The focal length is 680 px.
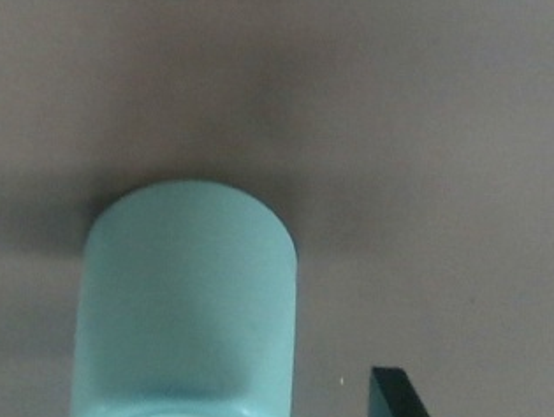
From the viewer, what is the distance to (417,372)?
0.926ft

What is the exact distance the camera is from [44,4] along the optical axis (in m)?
0.192

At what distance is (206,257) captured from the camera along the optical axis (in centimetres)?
20.5

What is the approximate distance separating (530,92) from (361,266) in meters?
0.083

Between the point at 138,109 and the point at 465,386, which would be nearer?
the point at 138,109

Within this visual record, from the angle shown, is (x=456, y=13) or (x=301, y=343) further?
(x=301, y=343)

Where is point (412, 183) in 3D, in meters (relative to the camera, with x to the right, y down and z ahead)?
(0.045, -0.009, 0.235)

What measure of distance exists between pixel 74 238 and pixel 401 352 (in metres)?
0.133

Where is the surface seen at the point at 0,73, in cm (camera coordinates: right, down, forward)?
(-8.6, -4.2, 20.2)

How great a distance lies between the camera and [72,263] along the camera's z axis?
24.2 cm

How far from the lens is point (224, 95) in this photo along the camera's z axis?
0.212 metres

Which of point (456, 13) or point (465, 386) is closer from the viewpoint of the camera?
point (456, 13)

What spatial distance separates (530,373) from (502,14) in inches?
5.95

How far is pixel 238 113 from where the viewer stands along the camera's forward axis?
0.709 ft

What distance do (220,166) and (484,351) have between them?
13.2cm

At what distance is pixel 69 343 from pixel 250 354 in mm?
107

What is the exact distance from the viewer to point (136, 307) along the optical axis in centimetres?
19.0

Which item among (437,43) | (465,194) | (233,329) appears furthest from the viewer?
(465,194)

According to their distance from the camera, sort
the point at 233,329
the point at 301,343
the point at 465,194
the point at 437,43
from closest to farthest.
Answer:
the point at 233,329, the point at 437,43, the point at 465,194, the point at 301,343

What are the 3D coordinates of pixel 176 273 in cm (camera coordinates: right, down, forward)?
(-2.9, 1.9, 19.9)

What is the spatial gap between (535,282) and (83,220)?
166mm

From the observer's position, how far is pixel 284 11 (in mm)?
199

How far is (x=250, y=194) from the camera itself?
23.3 centimetres
